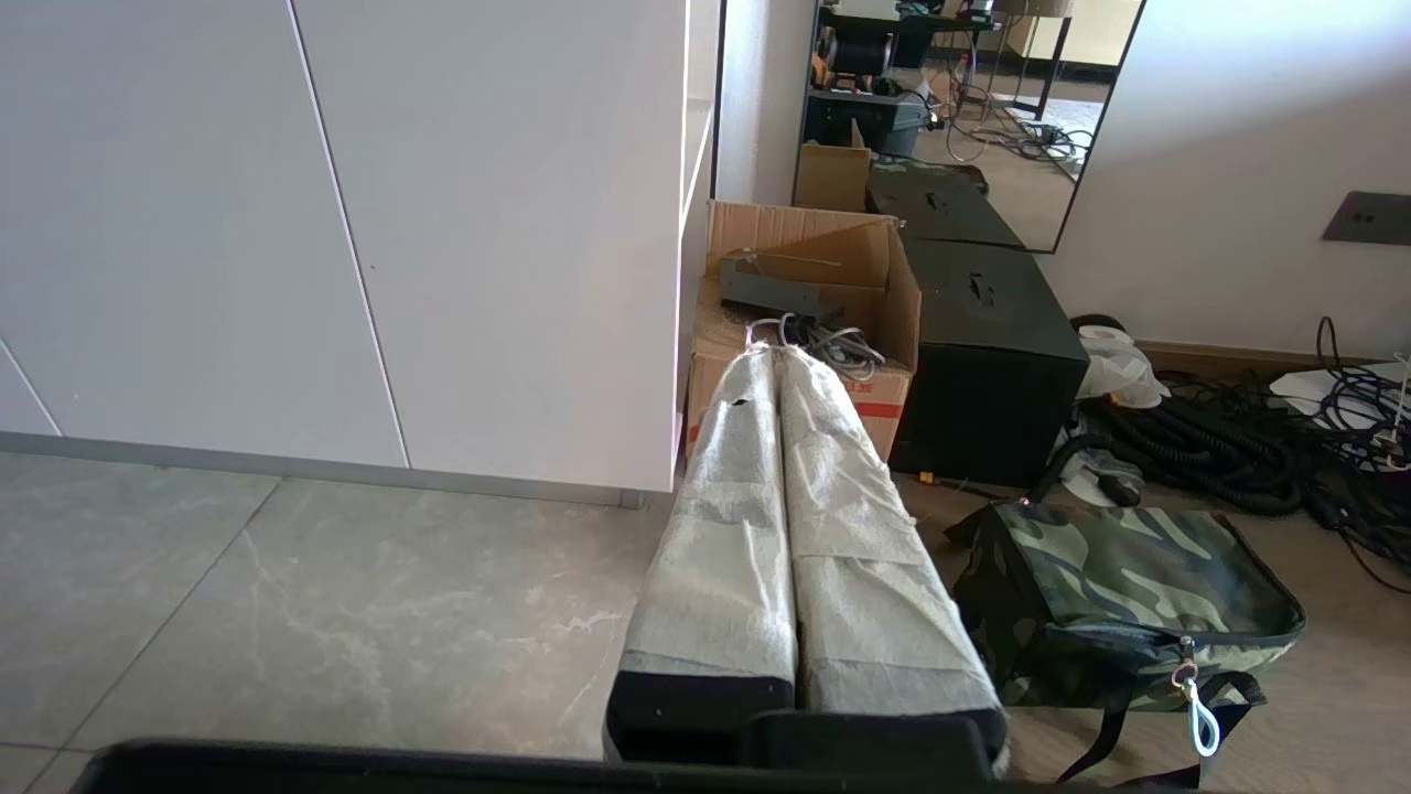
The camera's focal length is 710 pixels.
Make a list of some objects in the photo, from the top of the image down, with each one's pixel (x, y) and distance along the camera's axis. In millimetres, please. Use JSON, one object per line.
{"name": "mirror", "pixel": [1008, 99], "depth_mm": 1160}
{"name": "black cable", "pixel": [1033, 141], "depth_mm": 1198}
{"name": "white cabinet", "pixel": [515, 174], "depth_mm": 690}
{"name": "cardboard box", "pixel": [835, 178], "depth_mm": 1255}
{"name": "black box", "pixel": [944, 203], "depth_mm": 1278}
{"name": "cardboard box", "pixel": [861, 260], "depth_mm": 1134}
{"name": "white cabinet", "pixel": [178, 268], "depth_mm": 792}
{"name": "gray cable", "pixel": [847, 351], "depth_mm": 973}
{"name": "black box", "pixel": [1002, 366], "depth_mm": 1005}
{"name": "black coiled hose", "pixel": [1177, 443], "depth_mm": 1189}
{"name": "camouflage bag", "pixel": [1117, 611], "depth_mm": 742}

